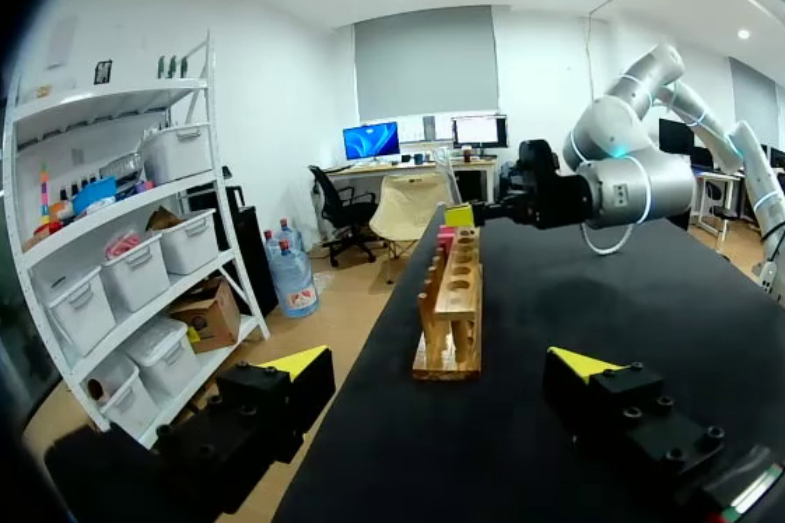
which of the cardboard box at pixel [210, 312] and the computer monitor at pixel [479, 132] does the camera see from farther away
The computer monitor.
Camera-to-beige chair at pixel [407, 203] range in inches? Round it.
83 in or so.
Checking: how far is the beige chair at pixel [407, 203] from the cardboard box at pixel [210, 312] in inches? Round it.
Roughly 59 in.
